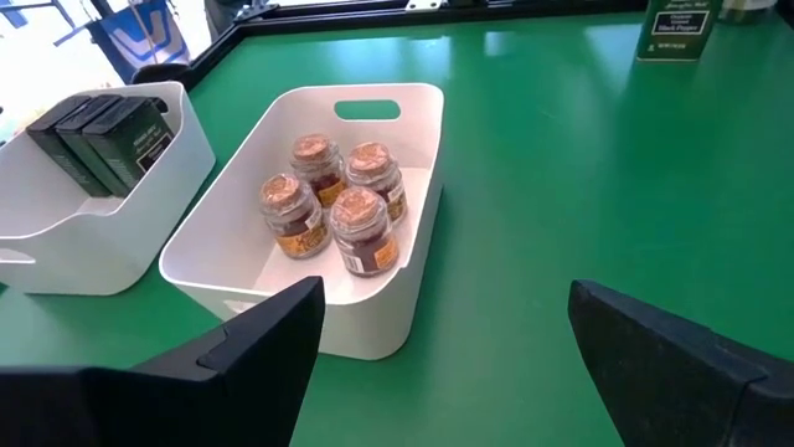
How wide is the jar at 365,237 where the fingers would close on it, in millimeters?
38

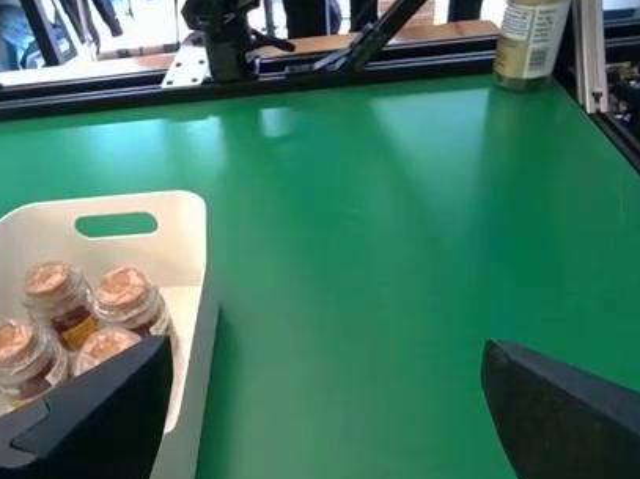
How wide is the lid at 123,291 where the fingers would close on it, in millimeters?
31

